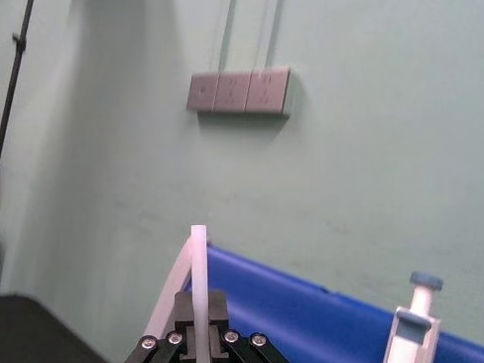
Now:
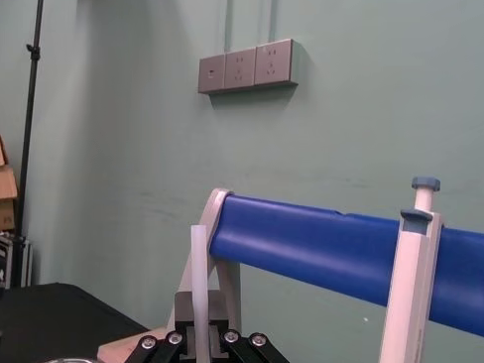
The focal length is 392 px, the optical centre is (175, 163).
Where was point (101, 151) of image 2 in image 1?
[80, 153]
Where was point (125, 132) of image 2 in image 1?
[106, 137]
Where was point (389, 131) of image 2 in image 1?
[377, 179]
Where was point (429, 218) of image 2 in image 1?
[428, 326]
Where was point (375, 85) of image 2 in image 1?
[368, 130]
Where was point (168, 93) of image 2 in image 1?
[155, 104]
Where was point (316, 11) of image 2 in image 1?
[317, 44]
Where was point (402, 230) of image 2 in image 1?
[395, 333]
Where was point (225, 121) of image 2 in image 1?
[211, 143]
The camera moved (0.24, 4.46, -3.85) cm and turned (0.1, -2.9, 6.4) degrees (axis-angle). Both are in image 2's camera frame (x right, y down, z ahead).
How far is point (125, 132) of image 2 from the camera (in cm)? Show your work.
Match in image 1: (106, 137)
Lens distortion: small
Corrected for the turn = (106, 137) rotated by (-0.1, 2.9, -6.4) degrees = (124, 145)
Shift in y = 145 - 132 = 13 px
Pixels from centre = 145 - 163 = -18 px
Depth = (focal length * move down - pixels from centre * move ahead) / shift = (392 * 4.46 - (-18) * (-3.85)) / 13 = (1748.32 - 69.3) / 13 = 1679.02 / 13 = 129.2 cm
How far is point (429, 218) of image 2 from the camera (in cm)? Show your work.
Match in image 1: (428, 326)
Lens distortion: small
Corrected for the turn = (428, 326) rotated by (-0.1, 2.9, -6.4) degrees = (475, 301)
Shift in y = 301 - 218 = 83 px
Pixels from centre = 301 - 163 = 138 px
Depth = (focal length * move down - pixels from centre * move ahead) / shift = (392 * 4.46 - 138 * (-3.85)) / 83 = (1748.32 - (-531.3)) / 83 = 2279.62 / 83 = 27.5 cm
